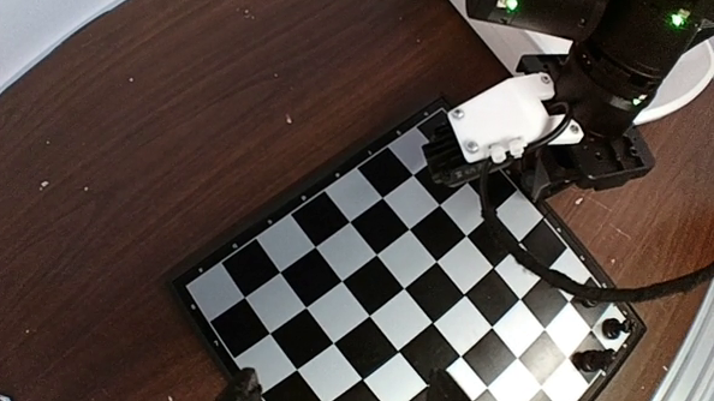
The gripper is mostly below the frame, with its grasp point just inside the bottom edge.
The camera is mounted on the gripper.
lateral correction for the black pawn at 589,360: Right
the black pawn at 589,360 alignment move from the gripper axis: Right 19 cm, down 14 cm
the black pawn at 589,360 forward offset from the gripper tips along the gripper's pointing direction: 11 cm
